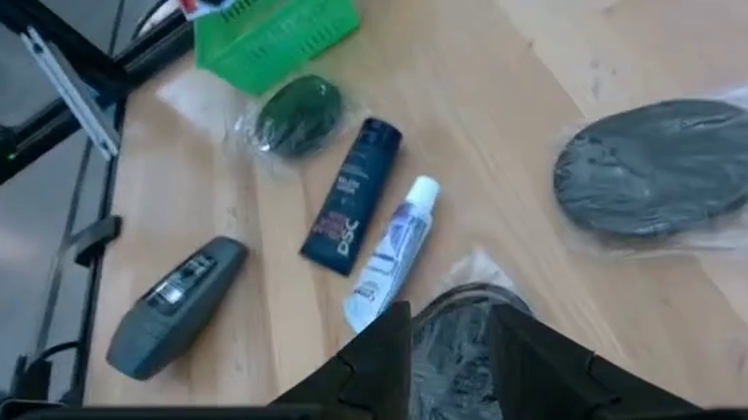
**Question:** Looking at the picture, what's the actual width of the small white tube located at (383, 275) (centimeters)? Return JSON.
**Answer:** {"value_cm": 2.3}

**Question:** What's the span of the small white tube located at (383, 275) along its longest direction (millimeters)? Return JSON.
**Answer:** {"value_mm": 97}

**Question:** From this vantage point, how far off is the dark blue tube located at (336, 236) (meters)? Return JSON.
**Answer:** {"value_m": 0.285}

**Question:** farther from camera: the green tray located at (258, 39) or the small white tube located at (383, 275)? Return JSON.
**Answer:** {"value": "green tray"}

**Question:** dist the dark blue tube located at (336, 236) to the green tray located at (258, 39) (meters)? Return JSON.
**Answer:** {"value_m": 0.209}

